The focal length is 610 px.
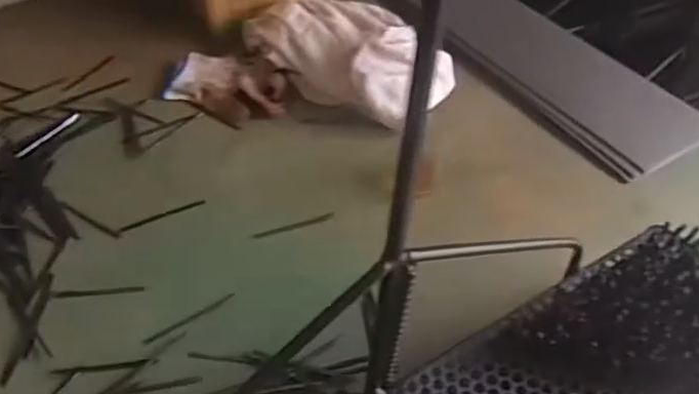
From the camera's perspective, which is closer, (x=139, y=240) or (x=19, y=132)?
(x=139, y=240)

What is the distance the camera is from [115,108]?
0.773m

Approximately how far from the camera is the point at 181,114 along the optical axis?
77.2cm

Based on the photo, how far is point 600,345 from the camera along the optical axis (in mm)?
438

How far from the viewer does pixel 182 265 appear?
2.174 feet

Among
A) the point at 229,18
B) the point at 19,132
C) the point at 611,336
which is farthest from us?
the point at 229,18

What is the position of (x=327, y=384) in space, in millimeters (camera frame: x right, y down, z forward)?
(-20, 165, 536)

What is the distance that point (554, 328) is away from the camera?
45.0cm

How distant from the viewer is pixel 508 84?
0.820 meters

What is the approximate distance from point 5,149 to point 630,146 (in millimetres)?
733

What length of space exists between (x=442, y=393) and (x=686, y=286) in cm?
19.9

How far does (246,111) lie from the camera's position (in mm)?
775

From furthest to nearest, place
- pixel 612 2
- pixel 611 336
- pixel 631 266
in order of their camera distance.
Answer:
pixel 612 2 → pixel 631 266 → pixel 611 336

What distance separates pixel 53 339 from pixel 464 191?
17.45 inches

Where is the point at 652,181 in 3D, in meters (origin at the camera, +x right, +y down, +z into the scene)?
(0.328, -0.017, 0.700)

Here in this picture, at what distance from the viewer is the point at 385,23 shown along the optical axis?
859mm

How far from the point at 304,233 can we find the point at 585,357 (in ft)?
1.093

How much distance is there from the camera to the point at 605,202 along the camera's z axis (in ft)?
2.327

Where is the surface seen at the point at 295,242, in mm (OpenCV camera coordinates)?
(-61, 51, 682)

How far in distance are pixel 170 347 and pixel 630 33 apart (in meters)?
1.132

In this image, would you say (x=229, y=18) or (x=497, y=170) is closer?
(x=497, y=170)

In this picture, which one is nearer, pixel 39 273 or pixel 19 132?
pixel 39 273

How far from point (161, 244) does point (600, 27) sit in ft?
3.448
